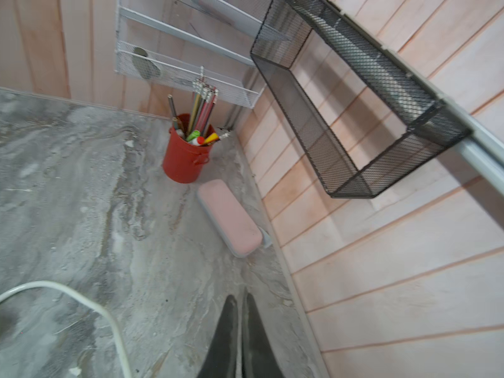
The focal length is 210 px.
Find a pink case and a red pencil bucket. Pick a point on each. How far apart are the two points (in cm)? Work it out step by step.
Pink case: at (237, 227), depth ~ 44.0 cm
Red pencil bucket: at (187, 158), depth ~ 43.5 cm
Offset in the image plane ~ 16.9 cm
Depth offset = 44.0 - 43.5 = 0.5 cm
Total distance = sqrt(offset in the image plane**2 + depth offset**2) = sqrt(16.9**2 + 0.5**2) = 16.9 cm
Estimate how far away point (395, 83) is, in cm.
22.5
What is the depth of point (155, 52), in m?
0.465
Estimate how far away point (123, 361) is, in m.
0.283
